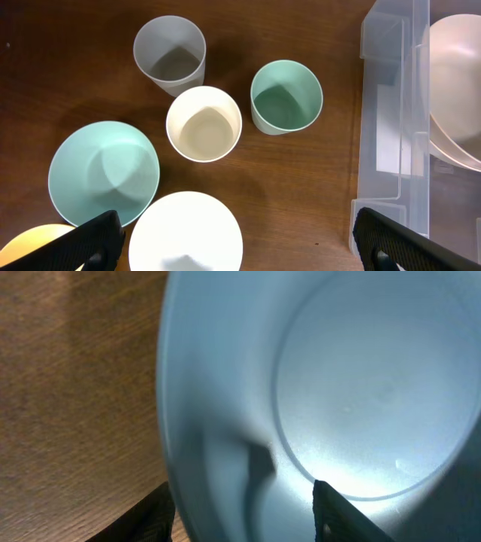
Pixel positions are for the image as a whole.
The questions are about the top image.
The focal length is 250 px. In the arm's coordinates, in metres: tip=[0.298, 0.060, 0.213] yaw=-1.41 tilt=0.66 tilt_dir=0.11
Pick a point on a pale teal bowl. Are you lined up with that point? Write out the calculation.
Pale teal bowl: pixel (104, 172)
Going straight down, the gripper lands at: (232, 197)
Error right in the picture ≈ -0.164 m
Error up in the picture ≈ 0.031 m
Picture right, in the arm's axes = (cos(yaw), sin(yaw)) = (cos(-1.41), sin(-1.41)) = (0.160, -0.987)
Picture up, in the arm's axes = (-sin(yaw), cos(yaw)) = (0.987, 0.160)
Move = error right × picture right + error up × picture up = -0.164 × (0.160, -0.987) + 0.031 × (0.987, 0.160) = (0.004, 0.167) m
Target = tip + move = (0.298, 0.060) + (0.004, 0.167) = (0.302, 0.227) m
Distance to move = √(0.004² + 0.167²) = 0.167 m
Lined up (within 0.02 m)? 0.167 ≥ 0.02, so no
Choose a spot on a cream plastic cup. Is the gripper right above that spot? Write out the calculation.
Cream plastic cup: pixel (203, 122)
Going straight down, the gripper lands at: (232, 197)
Error right in the picture ≈ -0.041 m
Error up in the picture ≈ 0.097 m
Picture right, in the arm's axes = (cos(yaw), sin(yaw)) = (cos(-1.41), sin(-1.41)) = (0.160, -0.987)
Picture up, in the arm's axes = (-sin(yaw), cos(yaw)) = (0.987, 0.160)
Move = error right × picture right + error up × picture up = -0.041 × (0.160, -0.987) + 0.097 × (0.987, 0.160) = (0.089, 0.056) m
Target = tip + move = (0.298, 0.060) + (0.089, 0.056) = (0.387, 0.116) m
Distance to move = √(0.089² + 0.056²) = 0.105 m
Lined up (within 0.02 m)? 0.105 ≥ 0.02, so no
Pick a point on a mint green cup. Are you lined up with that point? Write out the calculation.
Mint green cup: pixel (286, 95)
Going straight down, the gripper lands at: (232, 197)
Error right in the picture ≈ 0.069 m
Error up in the picture ≈ 0.134 m
Picture right, in the arm's axes = (cos(yaw), sin(yaw)) = (cos(-1.41), sin(-1.41)) = (0.160, -0.987)
Picture up, in the arm's axes = (-sin(yaw), cos(yaw)) = (0.987, 0.160)
Move = error right × picture right + error up × picture up = 0.069 × (0.160, -0.987) + 0.134 × (0.987, 0.160) = (0.143, -0.047) m
Target = tip + move = (0.298, 0.060) + (0.143, -0.047) = (0.441, 0.013) m
Distance to move = √(0.143² + (-0.047)²) = 0.151 m
Lined up (within 0.02 m)? 0.151 ≥ 0.02, so no
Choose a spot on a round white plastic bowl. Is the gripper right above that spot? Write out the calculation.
Round white plastic bowl: pixel (185, 235)
Going straight down, the gripper lands at: (232, 197)
Error right in the picture ≈ -0.058 m
Error up in the picture ≈ -0.043 m
Picture right, in the arm's axes = (cos(yaw), sin(yaw)) = (cos(-1.41), sin(-1.41)) = (0.160, -0.987)
Picture up, in the arm's axes = (-sin(yaw), cos(yaw)) = (0.987, 0.160)
Move = error right × picture right + error up × picture up = -0.058 × (0.160, -0.987) + (-0.043) × (0.987, 0.160) = (-0.052, 0.050) m
Target = tip + move = (0.298, 0.060) + (-0.052, 0.050) = (0.246, 0.110) m
Distance to move = √((-0.052)² + 0.050²) = 0.072 m
Lined up (within 0.02 m)? 0.072 ≥ 0.02, so no
